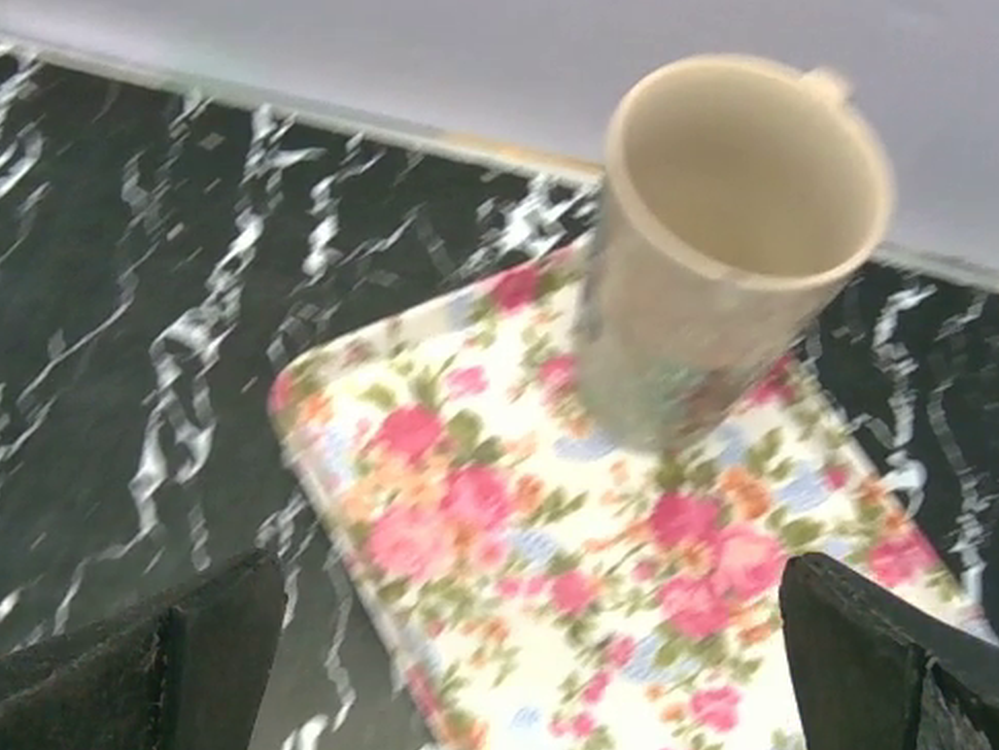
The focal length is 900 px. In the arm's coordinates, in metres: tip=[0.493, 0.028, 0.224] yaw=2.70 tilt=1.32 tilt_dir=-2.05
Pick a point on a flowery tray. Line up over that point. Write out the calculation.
Flowery tray: pixel (563, 559)
Where the gripper would land: (468, 747)
Error right in the picture ≈ 0.036 m
Error up in the picture ≈ 0.074 m
Picture right, in the arm's axes = (cos(yaw), sin(yaw)) = (cos(2.70), sin(2.70)) = (-0.904, 0.427)
Picture up, in the arm's axes = (-sin(yaw), cos(yaw)) = (-0.427, -0.904)
Move = error right · picture right + error up · picture up = 0.036 · (-0.904, 0.427) + 0.074 · (-0.427, -0.904) = (-0.064, -0.052) m
New position = tip + move = (0.493, 0.028) + (-0.064, -0.052) = (0.429, -0.024) m
Length of the move = √((-0.064)² + (-0.052)²) = 0.082 m
Lined up before the move (within 0.02 m)? 0.082 ≥ 0.02, so no
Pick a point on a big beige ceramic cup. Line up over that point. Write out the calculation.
Big beige ceramic cup: pixel (744, 161)
Where the gripper would land: (468, 747)
Error right in the picture ≈ 0.086 m
Error up in the picture ≈ 0.186 m
Picture right, in the arm's axes = (cos(yaw), sin(yaw)) = (cos(2.70), sin(2.70)) = (-0.904, 0.427)
Picture up, in the arm's axes = (-sin(yaw), cos(yaw)) = (-0.427, -0.904)
Move = error right · picture right + error up · picture up = 0.086 · (-0.904, 0.427) + 0.186 · (-0.427, -0.904) = (-0.157, -0.131) m
New position = tip + move = (0.493, 0.028) + (-0.157, -0.131) = (0.336, -0.103) m
Length of the move = √((-0.157)² + (-0.131)²) = 0.204 m
Lined up before the move (within 0.02 m)? 0.204 ≥ 0.02, so no
